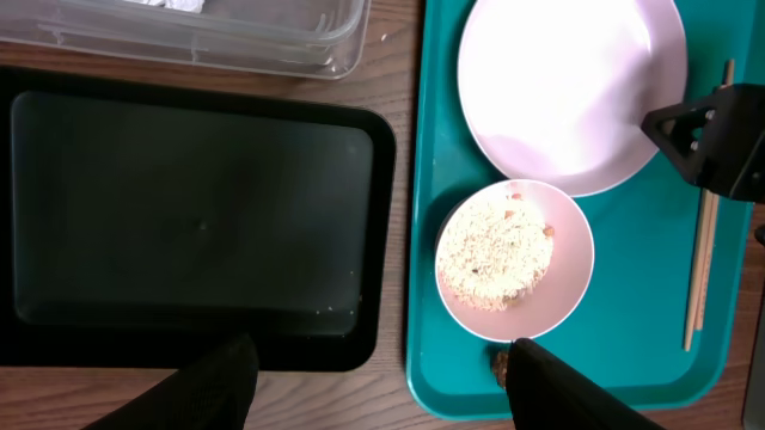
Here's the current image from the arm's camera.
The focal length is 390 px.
### sideways move needed to align with the teal tray seen at (617, 339)?
215mm right

### Figure out whether the black tray seen at (200, 198) lies left or right of the hand.
left

### What depth would a depth sensor at the camera report for the black tray seen at (200, 198)?
around 284mm

### Determine if the end effector, advanced 100mm along its pointing direction, would still be short of the teal tray seen at (617, 339). Return a boolean.
true

